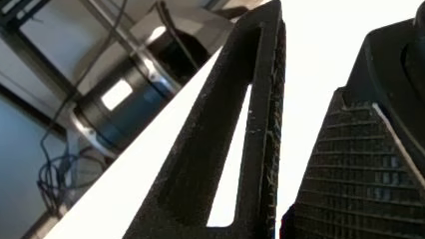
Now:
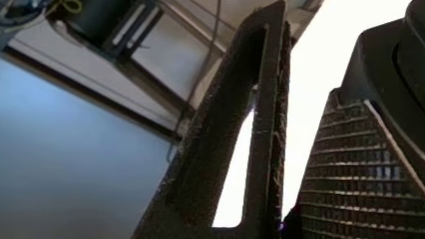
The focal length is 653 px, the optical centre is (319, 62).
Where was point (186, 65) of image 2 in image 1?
[73, 48]
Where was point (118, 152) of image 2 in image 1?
out of view
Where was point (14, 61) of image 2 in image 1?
out of view
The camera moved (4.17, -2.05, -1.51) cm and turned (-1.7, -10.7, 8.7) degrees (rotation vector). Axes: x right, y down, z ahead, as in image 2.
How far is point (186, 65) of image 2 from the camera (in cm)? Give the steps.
Same point in image 1: (73, 48)
Lens distortion: small
Without the rotation = (73, 48) rotated by (1.7, 10.7, -8.7) degrees = (203, 56)
Disparity in x = 203 - 186 = 17 px
Pixels from centre = 203 - 319 = -116 px
Depth = (focal length * move right - pixels from centre * move ahead) / disparity = (653 * 4.17 - (-116) * (-1.51)) / 17 = (2723.01 - 175.16) / 17 = 2547.85 / 17 = 149.9 cm
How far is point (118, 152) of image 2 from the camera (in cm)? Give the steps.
Same point in image 1: out of view, so can't triangulate
Depth by eye ≈ 165.6 cm
